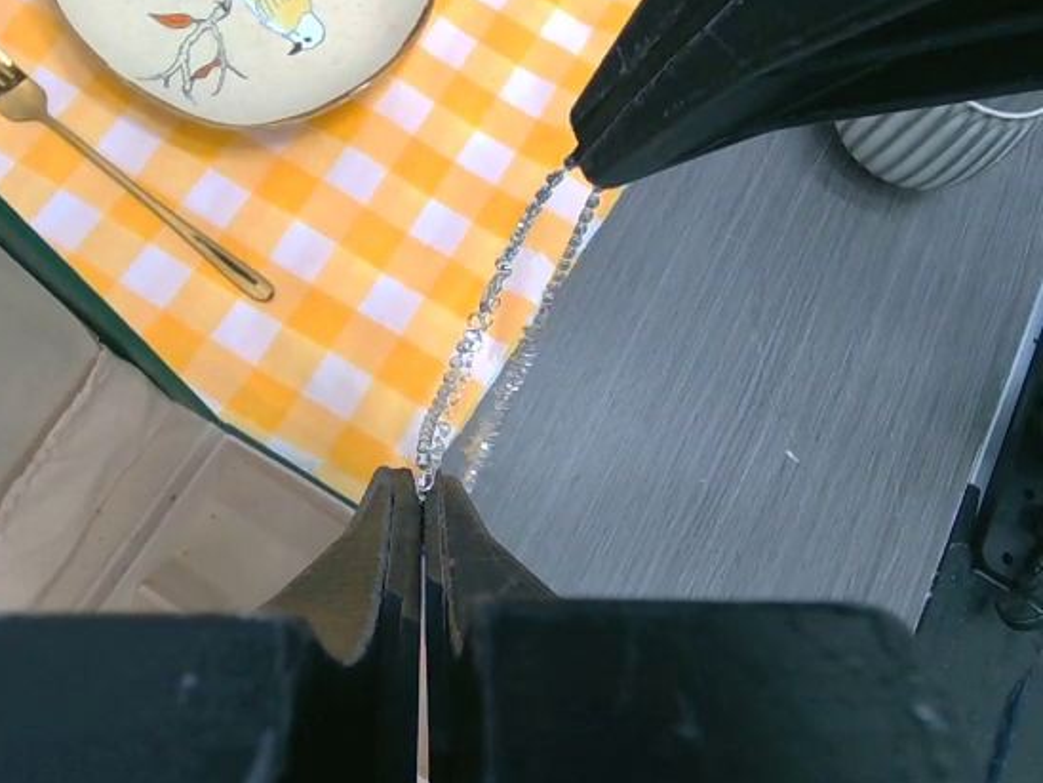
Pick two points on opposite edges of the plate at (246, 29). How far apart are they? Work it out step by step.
Actual size ≈ 17.4 cm
Edges: (73, 30), (419, 30)
Apparent size = 419 − 73 = 346 px
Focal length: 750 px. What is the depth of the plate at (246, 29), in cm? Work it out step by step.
Depth = focal length × actual size ÷ apparent size = 750 × 17.4 ÷ 346 = 37.7 cm
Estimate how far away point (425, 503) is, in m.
0.122
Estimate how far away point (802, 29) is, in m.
0.080
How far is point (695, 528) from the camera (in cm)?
37.8
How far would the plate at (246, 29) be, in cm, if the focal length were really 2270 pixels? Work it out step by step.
Depth = focal length × actual size ÷ apparent size = 2270 × 17.4 ÷ 346 = 114.2 cm
